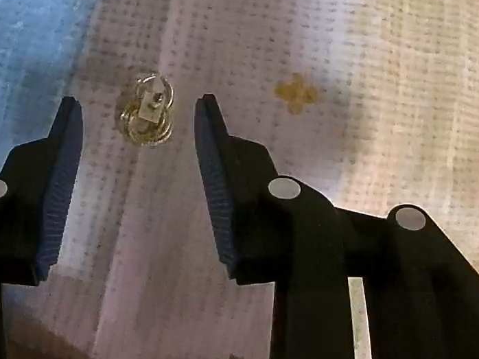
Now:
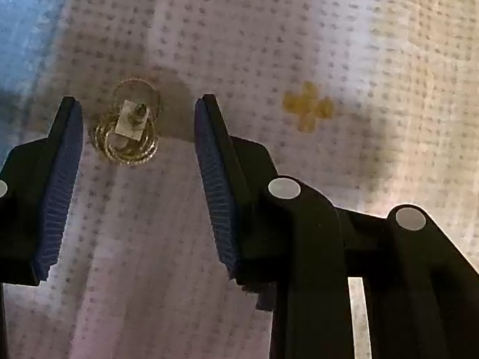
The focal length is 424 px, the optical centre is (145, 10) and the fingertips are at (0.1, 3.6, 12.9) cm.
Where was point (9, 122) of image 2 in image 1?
[47, 114]
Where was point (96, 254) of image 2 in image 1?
[123, 221]
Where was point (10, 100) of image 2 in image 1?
[48, 96]
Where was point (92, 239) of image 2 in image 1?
[119, 209]
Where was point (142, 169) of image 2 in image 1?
[160, 148]
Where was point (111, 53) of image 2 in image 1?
[133, 54]
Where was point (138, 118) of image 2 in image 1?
[157, 104]
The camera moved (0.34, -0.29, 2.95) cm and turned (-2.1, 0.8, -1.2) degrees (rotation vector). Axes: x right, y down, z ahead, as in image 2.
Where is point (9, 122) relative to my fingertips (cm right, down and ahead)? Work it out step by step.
Match in image 1: (47, 114)
Lens distortion: too large to triangulate
Estimated depth ≈ 12.9 cm
Right of the camera ≈ -4.4 cm
Down from the camera ≈ 3.6 cm
From the fingertips = (right, down, depth) − fingertips = (-4.4, 3.6, 12.9) − (0.1, 3.6, 12.9) = (-4.5, 0.0, 0.0) cm
Between the fingers? maybe
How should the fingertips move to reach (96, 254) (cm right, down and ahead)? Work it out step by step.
Match in image 1: (123, 221)
Lens distortion: too large to triangulate
Estimated depth ≈ 11.3 cm
Right of the camera ≈ -1.5 cm
Down from the camera ≈ 7.4 cm
From the fingertips = (right, down, depth) − fingertips = (-1.5, 7.4, 11.3) − (0.1, 3.6, 12.9) = (-1.6, 3.8, -1.6) cm
Between the fingers? no
